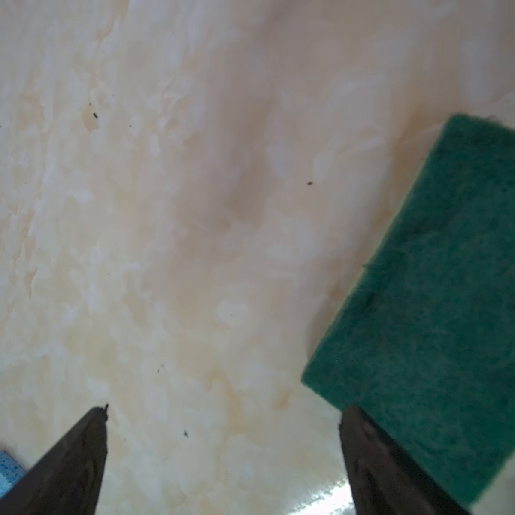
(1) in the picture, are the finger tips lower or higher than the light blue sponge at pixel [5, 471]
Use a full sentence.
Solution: In the picture, the finger tips appear higher than the light blue sponge at pixel [5, 471].
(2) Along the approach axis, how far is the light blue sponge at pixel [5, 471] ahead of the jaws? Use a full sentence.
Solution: The approach depth from the fingertips to the light blue sponge at pixel [5, 471] is about 9.3 centimeters.
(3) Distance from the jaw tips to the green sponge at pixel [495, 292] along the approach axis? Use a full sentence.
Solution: Along the tool axis, the green sponge at pixel [495, 292] sits beyond the tool tip by 2.6 centimeters.
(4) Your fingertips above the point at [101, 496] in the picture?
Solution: Yes.
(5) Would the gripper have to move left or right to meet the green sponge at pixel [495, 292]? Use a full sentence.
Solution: In the photo, the green sponge at pixel [495, 292] is found to the right of the gripper.
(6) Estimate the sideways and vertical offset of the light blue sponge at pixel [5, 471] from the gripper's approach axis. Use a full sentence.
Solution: The in-plane displacement from the gripper axis to the light blue sponge at pixel [5, 471] amounts to 19.5 centimeters to the left and 19.2 centimeters down.
